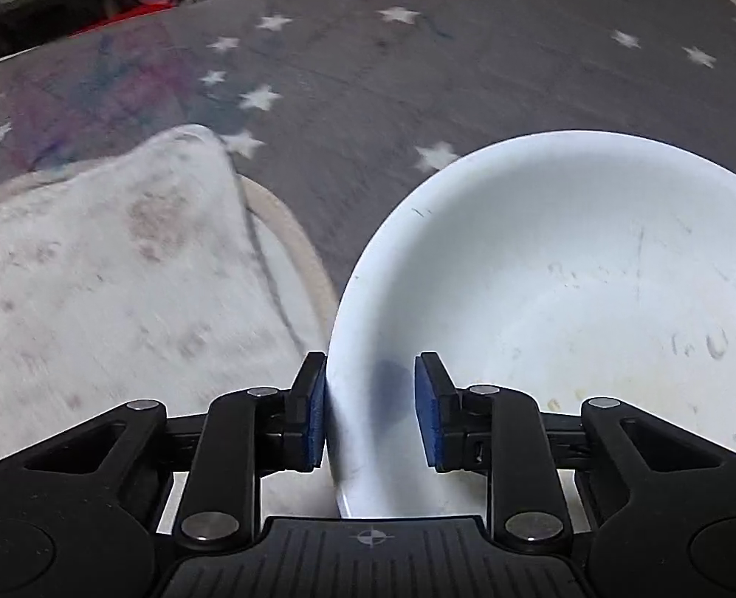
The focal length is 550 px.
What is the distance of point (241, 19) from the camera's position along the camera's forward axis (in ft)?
1.174

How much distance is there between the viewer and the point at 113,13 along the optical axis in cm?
141.6

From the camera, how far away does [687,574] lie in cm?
4.9

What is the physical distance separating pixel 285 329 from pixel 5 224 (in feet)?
0.599

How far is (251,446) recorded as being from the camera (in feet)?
0.280

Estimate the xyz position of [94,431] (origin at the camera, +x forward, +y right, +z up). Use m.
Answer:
(0.087, -0.048, -0.024)

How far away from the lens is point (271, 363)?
0.211 meters

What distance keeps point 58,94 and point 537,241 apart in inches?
13.19

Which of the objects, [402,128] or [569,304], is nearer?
[569,304]

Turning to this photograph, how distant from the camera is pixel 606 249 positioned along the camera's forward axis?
183 millimetres

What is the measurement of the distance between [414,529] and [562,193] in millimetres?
147

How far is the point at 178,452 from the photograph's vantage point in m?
0.096

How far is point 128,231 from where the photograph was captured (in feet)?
0.825

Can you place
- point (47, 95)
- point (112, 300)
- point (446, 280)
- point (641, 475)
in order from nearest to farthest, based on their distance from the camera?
1. point (641, 475)
2. point (446, 280)
3. point (112, 300)
4. point (47, 95)

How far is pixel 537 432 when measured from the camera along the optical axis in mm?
89

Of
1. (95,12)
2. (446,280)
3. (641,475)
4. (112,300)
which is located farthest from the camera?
(95,12)

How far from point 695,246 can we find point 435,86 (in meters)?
0.181

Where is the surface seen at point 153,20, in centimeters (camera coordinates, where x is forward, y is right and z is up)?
(37.2, -17.2, 21.6)

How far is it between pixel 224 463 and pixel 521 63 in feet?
1.018

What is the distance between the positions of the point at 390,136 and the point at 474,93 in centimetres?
6.1

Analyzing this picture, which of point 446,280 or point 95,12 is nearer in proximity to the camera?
point 446,280

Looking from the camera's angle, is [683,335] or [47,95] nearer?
[683,335]

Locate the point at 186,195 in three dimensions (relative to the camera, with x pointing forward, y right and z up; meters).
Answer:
(0.258, -0.090, 0.050)
